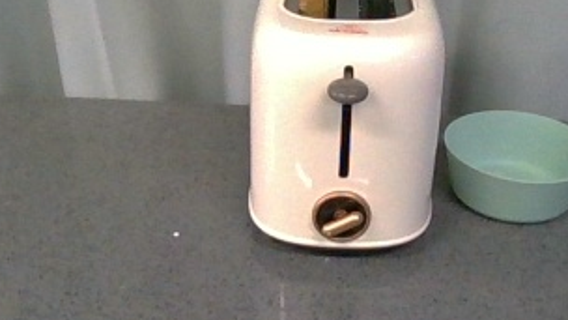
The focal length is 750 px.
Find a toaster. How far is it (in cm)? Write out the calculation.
Location: (346, 85)
Opposite edges: (250, 101), (439, 104)
Size in pixels = sqrt((439 - 250)**2 + (104 - 101)**2) = 189 px
Real size ~ 12.3 cm
Distance = focal length * real size / size in pixels = 750 * 12.3 / 189 = 48.8 cm
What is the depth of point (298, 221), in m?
0.515
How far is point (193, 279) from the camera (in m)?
0.517
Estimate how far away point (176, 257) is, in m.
0.539
